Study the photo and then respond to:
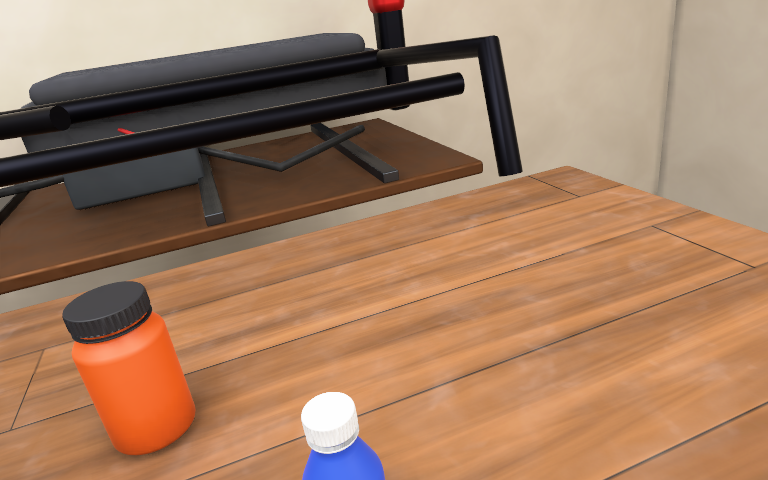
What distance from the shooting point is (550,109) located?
2213mm

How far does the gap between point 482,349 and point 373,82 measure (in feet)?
3.402

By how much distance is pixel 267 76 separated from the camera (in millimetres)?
1244

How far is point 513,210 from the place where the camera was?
2.597ft

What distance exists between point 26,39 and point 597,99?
6.980ft

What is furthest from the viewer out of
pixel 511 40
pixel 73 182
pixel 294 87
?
pixel 511 40

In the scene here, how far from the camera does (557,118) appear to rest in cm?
224.2

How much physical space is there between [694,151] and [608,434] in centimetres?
239.7

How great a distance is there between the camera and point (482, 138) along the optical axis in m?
2.143

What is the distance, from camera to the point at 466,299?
0.580m

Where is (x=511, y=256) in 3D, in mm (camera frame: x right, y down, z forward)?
(163, 21, 659)

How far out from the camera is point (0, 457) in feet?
1.464

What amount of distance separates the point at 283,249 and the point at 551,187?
449 mm

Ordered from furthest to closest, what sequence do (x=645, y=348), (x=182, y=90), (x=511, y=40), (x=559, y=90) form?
1. (x=559, y=90)
2. (x=511, y=40)
3. (x=182, y=90)
4. (x=645, y=348)

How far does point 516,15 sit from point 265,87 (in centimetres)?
120.5

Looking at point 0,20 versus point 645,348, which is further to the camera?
point 0,20

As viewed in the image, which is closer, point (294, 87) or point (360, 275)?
point (360, 275)

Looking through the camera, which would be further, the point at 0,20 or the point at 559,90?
the point at 559,90

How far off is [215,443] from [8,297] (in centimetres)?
169.2

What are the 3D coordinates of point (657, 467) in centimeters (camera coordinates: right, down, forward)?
(18.8, 15.7, 35.6)

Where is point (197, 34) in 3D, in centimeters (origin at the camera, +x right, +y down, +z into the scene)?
(-59.2, -65.2, 163.9)

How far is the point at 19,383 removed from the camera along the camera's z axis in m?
0.542

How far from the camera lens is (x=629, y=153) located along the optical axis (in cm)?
245.9
